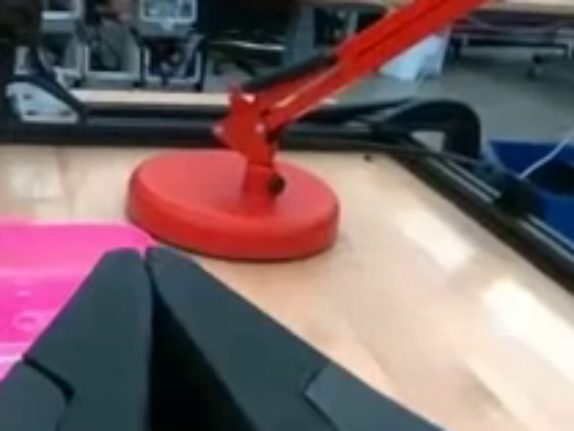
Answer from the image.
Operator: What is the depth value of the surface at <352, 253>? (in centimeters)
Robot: 59.7 cm.
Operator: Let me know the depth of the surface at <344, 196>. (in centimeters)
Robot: 69.2 cm.
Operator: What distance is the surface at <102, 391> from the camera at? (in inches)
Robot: 2.7 in.
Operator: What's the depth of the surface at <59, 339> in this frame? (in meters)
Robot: 0.078 m.
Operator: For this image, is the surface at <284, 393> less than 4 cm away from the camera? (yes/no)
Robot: No.
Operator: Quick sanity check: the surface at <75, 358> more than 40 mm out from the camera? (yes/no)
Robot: Yes.
